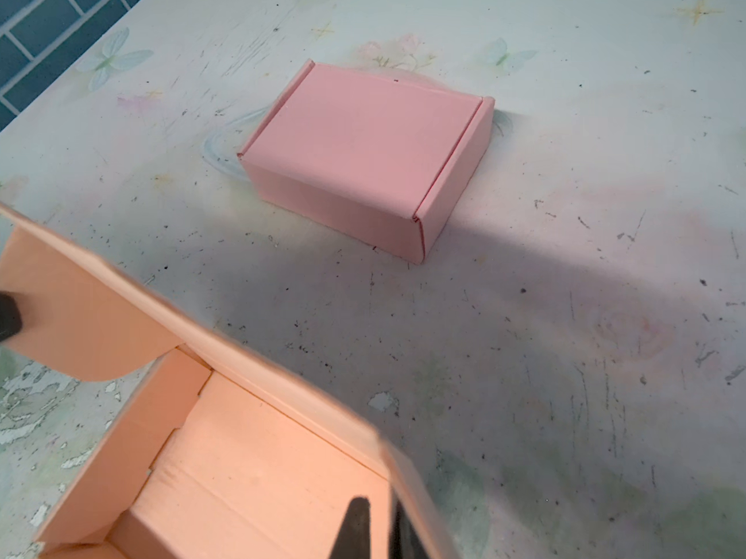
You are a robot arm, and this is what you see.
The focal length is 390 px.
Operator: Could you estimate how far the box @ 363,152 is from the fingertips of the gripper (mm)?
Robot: 216mm in a straight line.
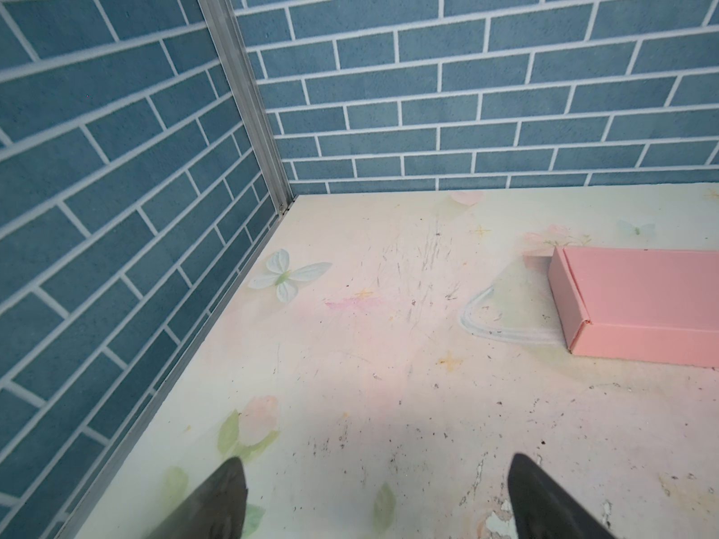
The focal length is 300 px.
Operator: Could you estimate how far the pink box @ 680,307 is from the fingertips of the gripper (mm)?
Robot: 320mm in a straight line.
